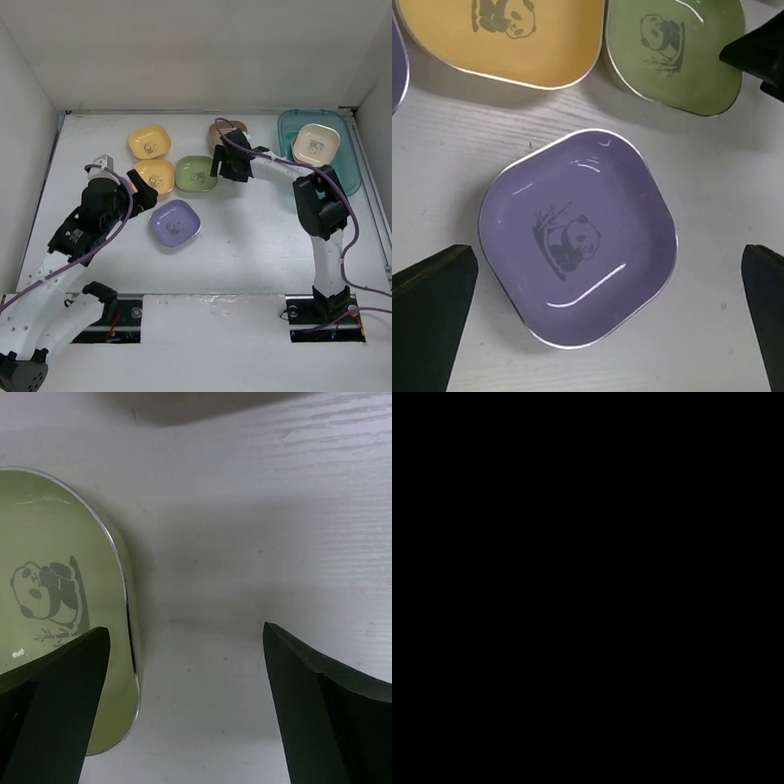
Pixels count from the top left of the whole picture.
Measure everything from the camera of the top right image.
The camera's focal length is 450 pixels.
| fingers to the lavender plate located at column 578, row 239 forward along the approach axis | 12.1 centimetres. |
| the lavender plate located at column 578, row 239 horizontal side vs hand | Left. |
